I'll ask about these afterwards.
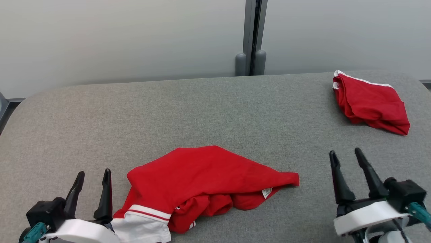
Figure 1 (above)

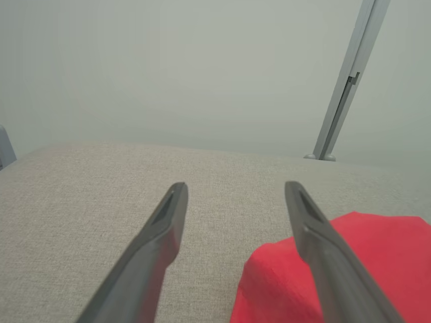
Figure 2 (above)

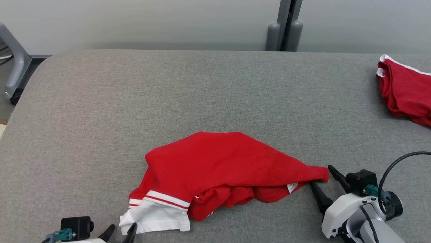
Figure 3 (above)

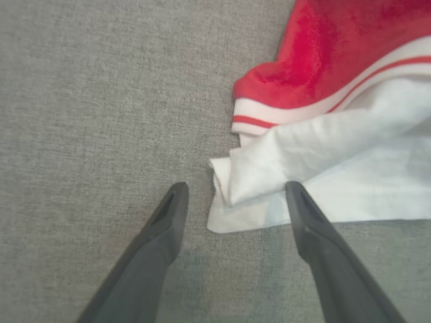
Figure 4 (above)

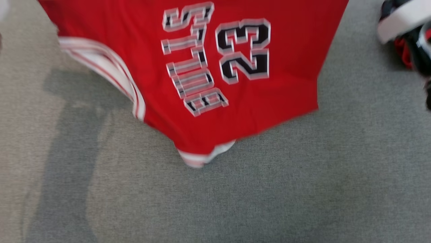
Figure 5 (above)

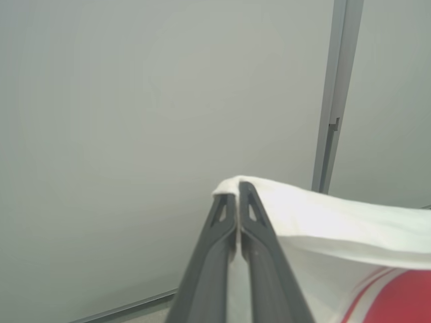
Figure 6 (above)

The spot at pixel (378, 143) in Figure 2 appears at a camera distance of 73.1 cm.
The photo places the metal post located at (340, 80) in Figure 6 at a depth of 50.4 cm.
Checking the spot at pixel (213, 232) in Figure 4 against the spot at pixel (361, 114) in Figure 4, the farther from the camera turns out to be the spot at pixel (213, 232) in Figure 4.
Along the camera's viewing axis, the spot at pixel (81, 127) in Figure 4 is 11.3 cm out.
